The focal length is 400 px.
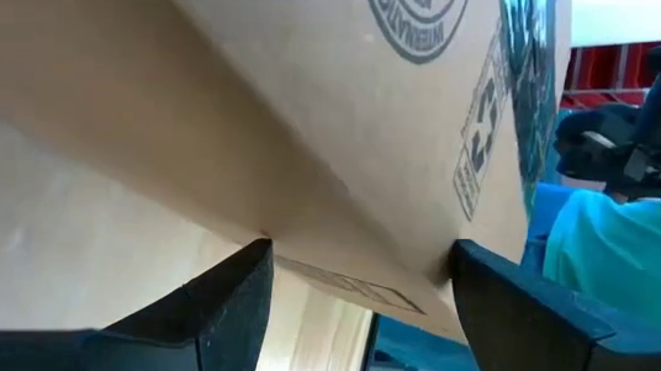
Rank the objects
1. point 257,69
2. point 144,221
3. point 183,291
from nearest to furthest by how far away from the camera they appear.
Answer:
point 257,69
point 183,291
point 144,221

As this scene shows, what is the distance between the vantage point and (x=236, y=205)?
9.6 cm

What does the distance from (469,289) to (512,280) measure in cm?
1.4

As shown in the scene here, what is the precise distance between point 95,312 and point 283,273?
9.2cm

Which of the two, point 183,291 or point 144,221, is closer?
point 183,291

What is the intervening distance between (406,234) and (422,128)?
2.2cm

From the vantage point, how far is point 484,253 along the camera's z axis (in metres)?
0.092

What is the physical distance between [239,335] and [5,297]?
0.221 ft

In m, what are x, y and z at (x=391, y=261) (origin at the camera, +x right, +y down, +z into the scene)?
(0.014, 0.017, 0.091)

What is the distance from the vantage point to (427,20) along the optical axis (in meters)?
0.080

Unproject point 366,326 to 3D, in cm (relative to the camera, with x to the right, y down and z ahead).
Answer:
(2.6, 10.4, 29.4)

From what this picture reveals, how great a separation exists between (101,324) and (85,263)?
2.2 centimetres

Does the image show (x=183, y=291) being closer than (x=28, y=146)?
Yes

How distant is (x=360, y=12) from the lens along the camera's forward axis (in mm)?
63

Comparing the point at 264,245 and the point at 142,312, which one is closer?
the point at 142,312

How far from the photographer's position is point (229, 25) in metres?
0.045

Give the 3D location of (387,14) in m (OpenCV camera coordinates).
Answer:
(0.010, -0.029, 0.069)

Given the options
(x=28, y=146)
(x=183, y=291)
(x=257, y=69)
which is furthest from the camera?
(x=28, y=146)

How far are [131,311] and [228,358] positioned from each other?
0.074 meters

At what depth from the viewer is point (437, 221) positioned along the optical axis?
0.310 feet

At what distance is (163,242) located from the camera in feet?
0.442

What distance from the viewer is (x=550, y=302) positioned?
6.8 centimetres

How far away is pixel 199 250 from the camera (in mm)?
148
